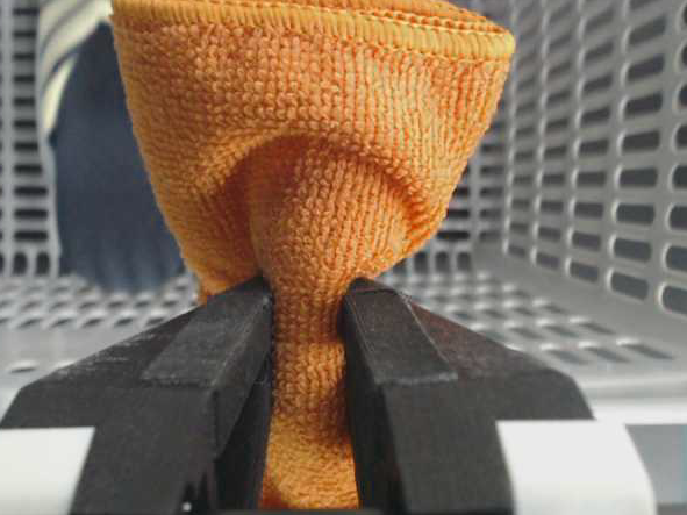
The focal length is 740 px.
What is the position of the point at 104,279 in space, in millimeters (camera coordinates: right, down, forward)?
(-117, 11, 360)

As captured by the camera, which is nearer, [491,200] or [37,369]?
[37,369]

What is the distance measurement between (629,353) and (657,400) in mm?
40

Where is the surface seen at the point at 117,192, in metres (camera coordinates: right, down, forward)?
(-0.110, -0.032, 0.357)

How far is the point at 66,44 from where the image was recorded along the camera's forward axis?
0.329 m

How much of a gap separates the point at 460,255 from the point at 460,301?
75 mm

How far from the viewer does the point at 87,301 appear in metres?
0.387

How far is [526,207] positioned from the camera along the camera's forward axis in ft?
1.359

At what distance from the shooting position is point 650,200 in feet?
1.035

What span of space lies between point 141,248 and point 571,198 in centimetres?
21.4

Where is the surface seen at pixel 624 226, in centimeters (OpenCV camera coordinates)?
(12.5, -1.4, 33.0)

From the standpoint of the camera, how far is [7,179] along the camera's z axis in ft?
1.427

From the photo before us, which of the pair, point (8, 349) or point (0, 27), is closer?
point (8, 349)

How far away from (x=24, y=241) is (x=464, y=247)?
0.875ft

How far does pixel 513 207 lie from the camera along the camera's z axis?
42.6 centimetres

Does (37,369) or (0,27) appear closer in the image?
(37,369)

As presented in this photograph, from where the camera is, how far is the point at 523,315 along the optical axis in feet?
1.143

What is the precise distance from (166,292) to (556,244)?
19.9cm

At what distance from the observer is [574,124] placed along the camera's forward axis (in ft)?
1.206

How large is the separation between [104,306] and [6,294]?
0.213 ft

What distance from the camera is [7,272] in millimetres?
433
